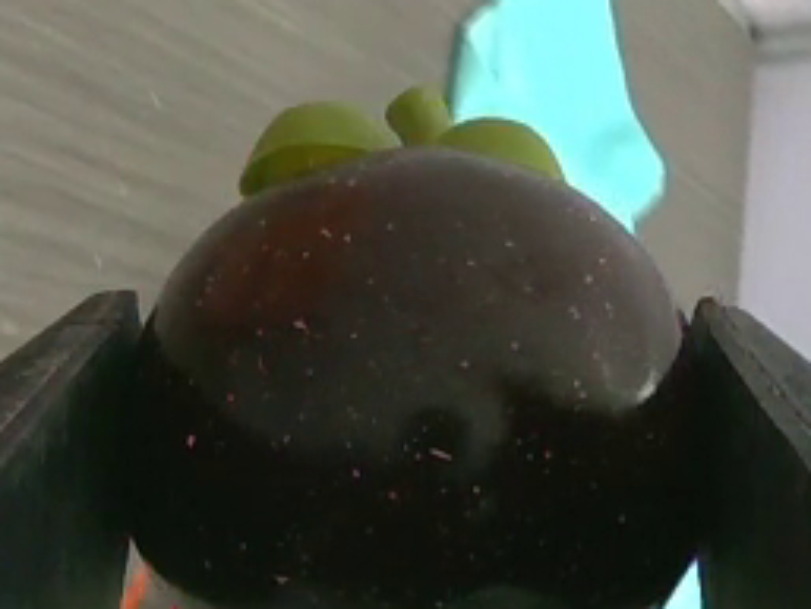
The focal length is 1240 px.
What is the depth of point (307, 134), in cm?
15.1
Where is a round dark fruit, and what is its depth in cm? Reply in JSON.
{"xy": [411, 443], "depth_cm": 11.0}
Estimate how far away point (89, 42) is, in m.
0.42
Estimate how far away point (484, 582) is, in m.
0.11
